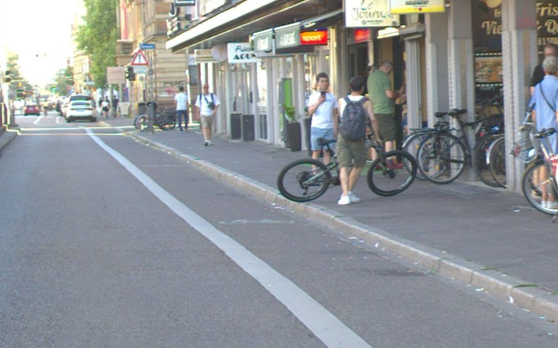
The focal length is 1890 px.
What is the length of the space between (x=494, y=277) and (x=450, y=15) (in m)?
12.6

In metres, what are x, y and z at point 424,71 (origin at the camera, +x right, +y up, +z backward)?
(2.33, 1.61, -30.01)

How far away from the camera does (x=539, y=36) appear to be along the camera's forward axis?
23.0 meters

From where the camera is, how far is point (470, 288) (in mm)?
14754

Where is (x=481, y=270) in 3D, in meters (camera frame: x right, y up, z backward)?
(1.61, -0.77, -14.99)

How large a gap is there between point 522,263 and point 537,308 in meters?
2.52

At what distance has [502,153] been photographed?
2378cm

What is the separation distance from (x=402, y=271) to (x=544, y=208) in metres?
3.37

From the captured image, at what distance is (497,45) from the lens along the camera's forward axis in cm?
2832

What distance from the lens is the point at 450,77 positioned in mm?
28303

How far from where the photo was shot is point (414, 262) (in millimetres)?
17212

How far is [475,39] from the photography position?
2664 centimetres

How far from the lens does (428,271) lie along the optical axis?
53.0ft

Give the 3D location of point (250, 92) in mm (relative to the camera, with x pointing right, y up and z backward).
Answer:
(-913, 2583, -59934)

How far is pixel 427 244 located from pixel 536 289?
4.79 metres

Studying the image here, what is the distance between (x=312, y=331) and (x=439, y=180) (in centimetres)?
1568

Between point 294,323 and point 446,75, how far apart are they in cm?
1616

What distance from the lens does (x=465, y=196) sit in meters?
24.6
